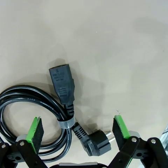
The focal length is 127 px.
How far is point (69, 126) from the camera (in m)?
0.149
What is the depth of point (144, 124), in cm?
19.9
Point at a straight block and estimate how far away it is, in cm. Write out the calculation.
Position in the image: (61, 85)
Edges: (58, 65), (70, 105)
Size in the image = √((70 - 58)² + (105 - 65)²) = 42 px
True size ≈ 4.7 cm
Distance = focal length · true size / size in the image = 127 · 4.7 / 42 = 14.2 cm
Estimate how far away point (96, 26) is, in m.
0.133
